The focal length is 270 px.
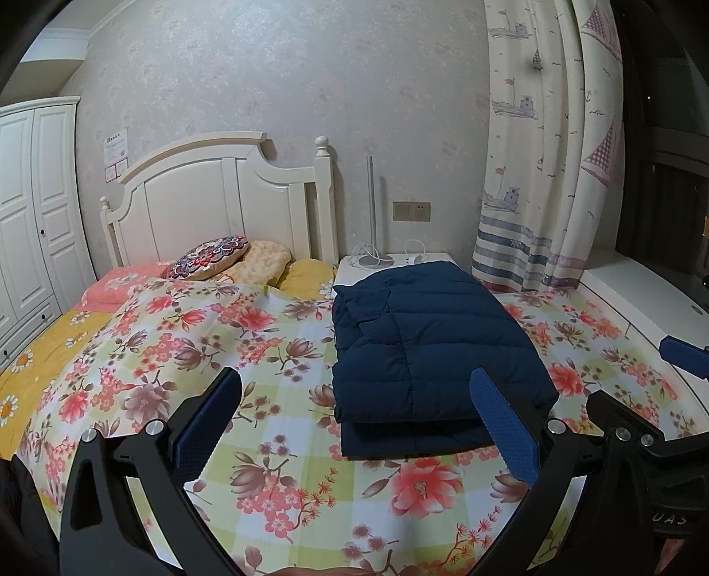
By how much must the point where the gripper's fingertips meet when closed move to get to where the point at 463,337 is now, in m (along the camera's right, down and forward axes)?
(0.116, 0.013, 0.147)

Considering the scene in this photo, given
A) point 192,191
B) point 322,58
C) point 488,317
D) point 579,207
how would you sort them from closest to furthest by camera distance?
point 488,317 < point 579,207 < point 322,58 < point 192,191

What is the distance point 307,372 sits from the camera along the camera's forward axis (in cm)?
39.2

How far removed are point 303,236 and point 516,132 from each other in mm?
996

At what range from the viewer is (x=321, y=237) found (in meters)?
1.21

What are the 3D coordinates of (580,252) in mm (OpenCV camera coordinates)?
(551, -99, 500)

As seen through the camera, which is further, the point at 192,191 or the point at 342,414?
the point at 192,191

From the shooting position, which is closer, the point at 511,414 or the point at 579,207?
the point at 511,414

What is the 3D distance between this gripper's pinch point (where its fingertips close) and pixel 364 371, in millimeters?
123

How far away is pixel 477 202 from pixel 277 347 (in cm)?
111.9

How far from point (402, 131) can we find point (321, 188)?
436 mm

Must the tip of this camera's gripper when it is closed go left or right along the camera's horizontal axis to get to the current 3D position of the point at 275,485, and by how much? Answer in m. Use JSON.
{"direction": "left", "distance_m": 0.085}

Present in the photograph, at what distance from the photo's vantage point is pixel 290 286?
1.03 metres

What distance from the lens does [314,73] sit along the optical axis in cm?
91.7

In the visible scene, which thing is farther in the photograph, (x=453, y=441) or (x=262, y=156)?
(x=262, y=156)

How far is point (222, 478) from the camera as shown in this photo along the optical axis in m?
0.23

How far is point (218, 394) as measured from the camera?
8.5 centimetres

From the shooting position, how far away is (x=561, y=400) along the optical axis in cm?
28.6

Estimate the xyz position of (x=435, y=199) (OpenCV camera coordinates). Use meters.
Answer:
(0.358, -0.422, 1.158)

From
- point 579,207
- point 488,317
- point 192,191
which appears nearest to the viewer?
point 488,317

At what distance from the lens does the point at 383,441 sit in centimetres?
25.2

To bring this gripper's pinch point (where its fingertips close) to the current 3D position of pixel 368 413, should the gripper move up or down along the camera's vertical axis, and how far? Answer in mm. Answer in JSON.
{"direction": "down", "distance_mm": 71}

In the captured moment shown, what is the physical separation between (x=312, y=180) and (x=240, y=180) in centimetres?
34.5

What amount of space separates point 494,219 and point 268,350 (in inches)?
34.42

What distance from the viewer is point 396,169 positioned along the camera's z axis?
110.7cm

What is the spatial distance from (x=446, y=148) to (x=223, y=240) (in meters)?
1.05

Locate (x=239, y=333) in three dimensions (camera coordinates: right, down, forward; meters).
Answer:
(-0.216, 0.075, 0.472)
